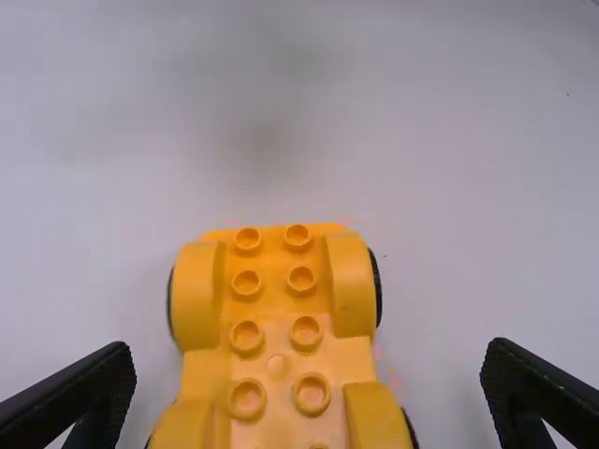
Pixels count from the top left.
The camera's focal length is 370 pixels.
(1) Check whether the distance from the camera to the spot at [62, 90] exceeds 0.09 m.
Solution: Yep.
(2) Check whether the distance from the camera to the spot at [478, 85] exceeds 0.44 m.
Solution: Nope.
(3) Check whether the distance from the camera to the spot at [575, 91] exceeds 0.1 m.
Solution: Yep.
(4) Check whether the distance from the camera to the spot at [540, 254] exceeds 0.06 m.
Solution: Yep.
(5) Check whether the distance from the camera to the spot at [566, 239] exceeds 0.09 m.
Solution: Yep.
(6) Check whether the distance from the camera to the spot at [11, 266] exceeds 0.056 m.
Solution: Yep.
